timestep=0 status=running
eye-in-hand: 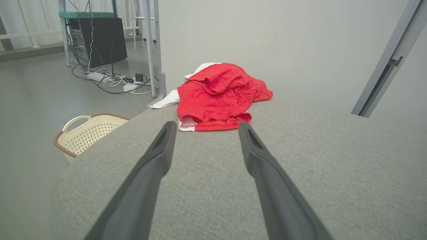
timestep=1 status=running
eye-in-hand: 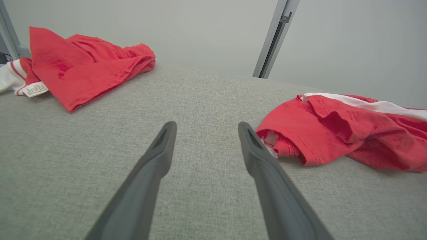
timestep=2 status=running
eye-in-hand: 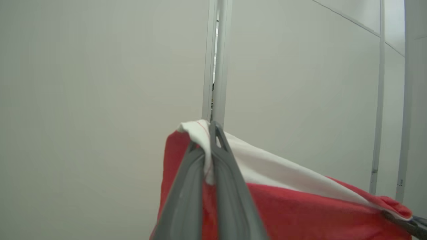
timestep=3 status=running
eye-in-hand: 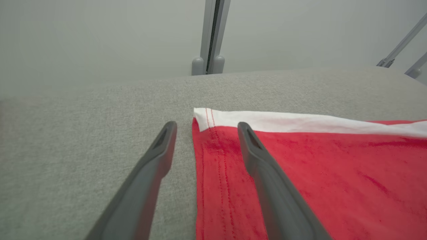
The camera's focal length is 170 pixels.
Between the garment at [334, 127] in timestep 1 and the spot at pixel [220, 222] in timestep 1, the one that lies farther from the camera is the garment at [334, 127] in timestep 1.
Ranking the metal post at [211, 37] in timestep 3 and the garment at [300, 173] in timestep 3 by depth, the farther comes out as the metal post.
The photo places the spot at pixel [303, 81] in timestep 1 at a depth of 0.718 metres.
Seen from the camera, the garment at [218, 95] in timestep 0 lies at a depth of 0.383 metres.
